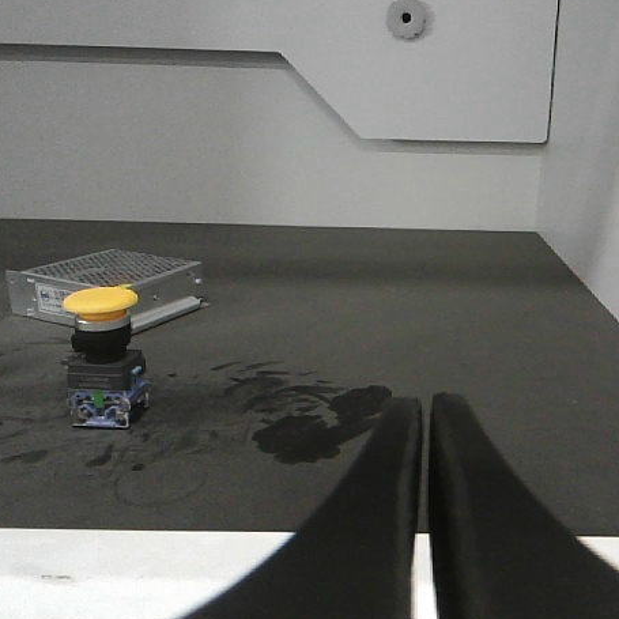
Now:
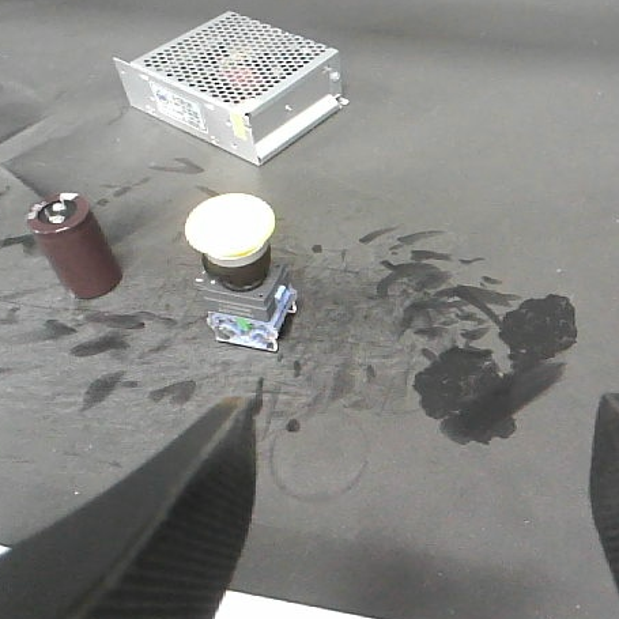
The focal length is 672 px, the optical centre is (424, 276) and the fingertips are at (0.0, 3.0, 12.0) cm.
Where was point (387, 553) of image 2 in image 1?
[218, 526]
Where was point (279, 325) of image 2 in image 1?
[133, 402]
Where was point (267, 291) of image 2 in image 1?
[124, 363]
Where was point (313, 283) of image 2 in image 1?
[167, 393]
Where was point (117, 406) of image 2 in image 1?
out of view
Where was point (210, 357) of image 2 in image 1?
[64, 436]
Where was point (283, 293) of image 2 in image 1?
[139, 373]
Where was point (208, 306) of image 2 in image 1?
[69, 388]
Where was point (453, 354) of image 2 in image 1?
[288, 419]
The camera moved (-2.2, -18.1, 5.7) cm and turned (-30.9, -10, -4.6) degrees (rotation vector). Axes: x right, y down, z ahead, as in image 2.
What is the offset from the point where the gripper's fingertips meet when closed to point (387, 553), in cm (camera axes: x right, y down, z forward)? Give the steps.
Same point in image 1: (218, 526)
Lens distortion: small
Corrected for the turn = (218, 526) rotated by (30.9, 10, 4.6) degrees = (346, 138)
Shift in y = 138 - 553 = -415 px
Pixels from centre = 138 - 276 = -138 px
Depth = (focal length · move down - pixels from centre · move ahead) / shift = (672 · (-18.1) - (-138) · 5.7) / (-415) = (-12163.2 - (-786.6)) / (-415) = -11376.6 / (-415) = 27.4 cm
Right of the camera = (x - centre x) · depth / focal length = (387 - 424) · 27.4 / 672 = -1.5 cm
Down from the camera = (y - centre y) · depth / focal length = (553 - 276) · 27.4 / 672 = 11.3 cm
From the fingertips = (right, down, depth) - fingertips = (-1.5, 11.3, 27.4) - (0.0, 3.0, 12.0) = (-1.5, 8.3, 15.4) cm
Between the fingers? no
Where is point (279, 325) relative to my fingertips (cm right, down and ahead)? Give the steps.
Same point in image 1: (133, 402)
Lens distortion: small
Corrected for the turn = (133, 402) rotated by (30.9, 10, 4.6) degrees = (260, 11)
Shift in y = 11 - 325 = -314 px
Pixels from centre = 11 - 276 = -265 px
Depth = (focal length · move down - pixels from centre · move ahead) / shift = (672 · (-18.1) - (-265) · 5.7) / (-314) = (-12163.2 - (-1510.5)) / (-314) = -10652.7 / (-314) = 33.9 cm
Right of the camera = (x - centre x) · depth / focal length = (279 - 424) · 33.9 / 672 = -7.3 cm
Down from the camera = (y - centre y) · depth / focal length = (325 - 276) · 33.9 / 672 = 2.5 cm
From the fingertips = (right, down, depth) - fingertips = (-7.3, 2.5, 33.9) - (0.0, 3.0, 12.0) = (-7.3, -0.5, 21.9) cm
Between the fingers? no
